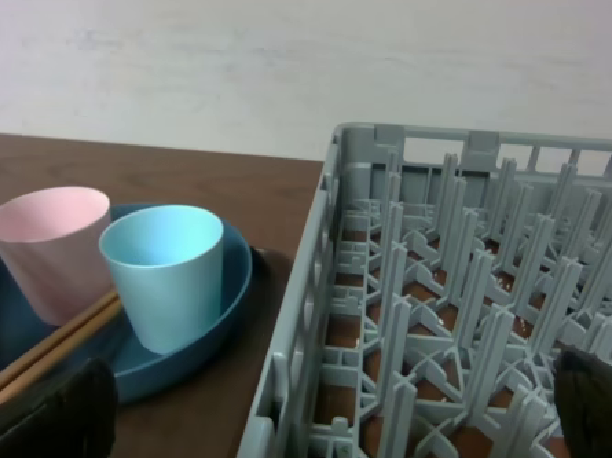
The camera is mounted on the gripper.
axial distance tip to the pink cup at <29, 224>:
21.5 cm
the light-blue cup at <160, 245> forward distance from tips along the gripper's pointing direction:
20.8 cm
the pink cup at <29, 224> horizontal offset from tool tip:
21.3 cm to the left
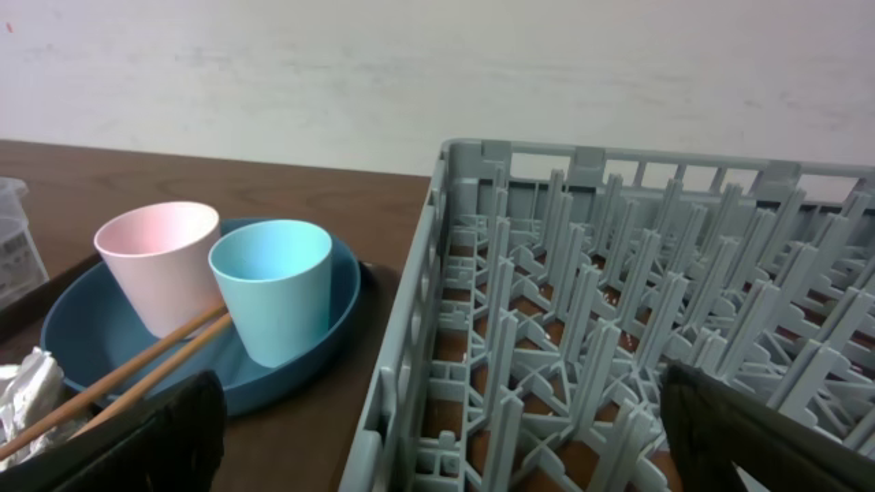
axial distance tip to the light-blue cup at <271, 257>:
20.9 cm
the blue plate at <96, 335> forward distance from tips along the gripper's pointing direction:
17.8 cm
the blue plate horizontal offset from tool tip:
23.6 cm to the left
